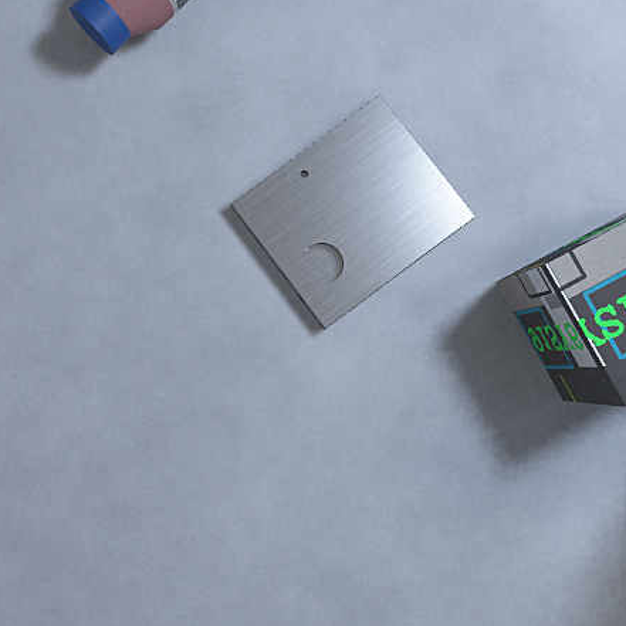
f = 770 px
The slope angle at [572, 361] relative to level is 90 degrees.
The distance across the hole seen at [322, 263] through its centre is 22mm.
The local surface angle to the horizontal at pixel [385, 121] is 0 degrees.
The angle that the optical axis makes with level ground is 83 degrees.
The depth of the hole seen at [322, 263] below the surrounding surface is 5mm.
